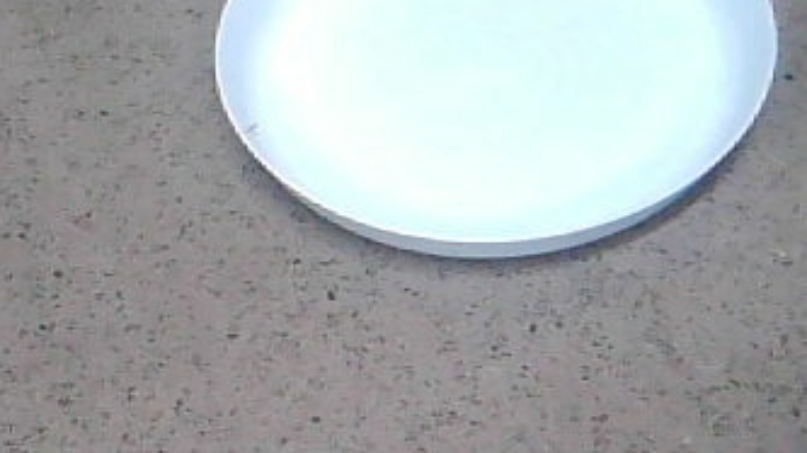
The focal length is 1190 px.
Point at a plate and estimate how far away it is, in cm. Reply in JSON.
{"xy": [500, 52], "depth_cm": 41.0}
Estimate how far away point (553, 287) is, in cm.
35.7
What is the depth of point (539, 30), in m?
0.41
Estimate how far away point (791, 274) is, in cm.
35.1
